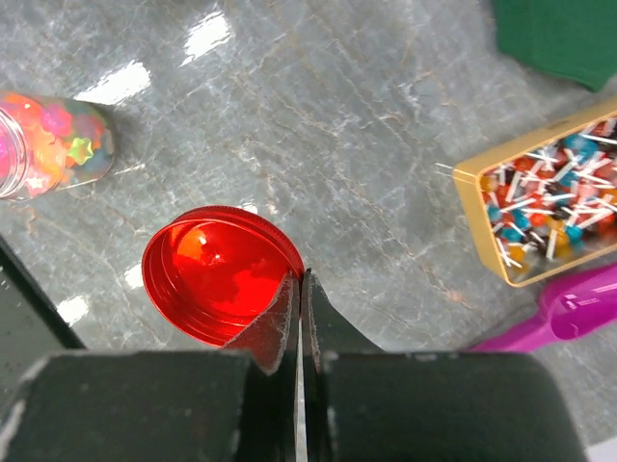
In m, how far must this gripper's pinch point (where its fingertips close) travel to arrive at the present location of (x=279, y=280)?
0.009

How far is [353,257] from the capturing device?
0.375 m

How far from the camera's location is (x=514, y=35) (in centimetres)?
31.2

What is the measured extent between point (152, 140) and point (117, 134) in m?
0.032

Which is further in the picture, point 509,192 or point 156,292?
point 509,192

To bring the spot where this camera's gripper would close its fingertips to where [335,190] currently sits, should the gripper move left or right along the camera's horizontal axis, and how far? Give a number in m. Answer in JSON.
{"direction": "right", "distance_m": 0.029}

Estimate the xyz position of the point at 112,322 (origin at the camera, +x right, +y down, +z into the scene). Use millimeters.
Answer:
(-200, 94, 385)

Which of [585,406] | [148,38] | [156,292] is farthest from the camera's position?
[585,406]

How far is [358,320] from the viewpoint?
0.394m

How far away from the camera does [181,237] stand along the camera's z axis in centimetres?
14.6

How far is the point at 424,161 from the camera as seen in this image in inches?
13.83

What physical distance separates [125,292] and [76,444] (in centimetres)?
38.6

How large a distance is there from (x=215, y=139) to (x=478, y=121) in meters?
0.240

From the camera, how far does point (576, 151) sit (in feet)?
1.088

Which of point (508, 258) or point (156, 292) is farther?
point (508, 258)

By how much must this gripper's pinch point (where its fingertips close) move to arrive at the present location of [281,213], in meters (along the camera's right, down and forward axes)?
(-0.023, -0.039, 0.211)

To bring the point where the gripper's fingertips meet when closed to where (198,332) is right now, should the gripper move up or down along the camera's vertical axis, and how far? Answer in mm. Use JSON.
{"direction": "down", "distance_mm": 22}

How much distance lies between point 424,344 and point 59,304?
38.1 centimetres

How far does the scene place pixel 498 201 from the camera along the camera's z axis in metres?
0.350

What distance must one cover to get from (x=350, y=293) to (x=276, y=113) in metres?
0.190

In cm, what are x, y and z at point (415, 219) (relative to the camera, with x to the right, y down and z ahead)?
(10.5, -1.2, 36.7)

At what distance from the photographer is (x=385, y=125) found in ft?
1.120

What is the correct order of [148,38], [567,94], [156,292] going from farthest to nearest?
1. [567,94]
2. [148,38]
3. [156,292]

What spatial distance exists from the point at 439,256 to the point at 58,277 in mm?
380

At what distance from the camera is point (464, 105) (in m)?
0.339

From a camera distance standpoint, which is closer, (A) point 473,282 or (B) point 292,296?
(B) point 292,296

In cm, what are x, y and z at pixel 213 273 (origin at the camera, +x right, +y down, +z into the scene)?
(-3.8, 1.7, 15.4)
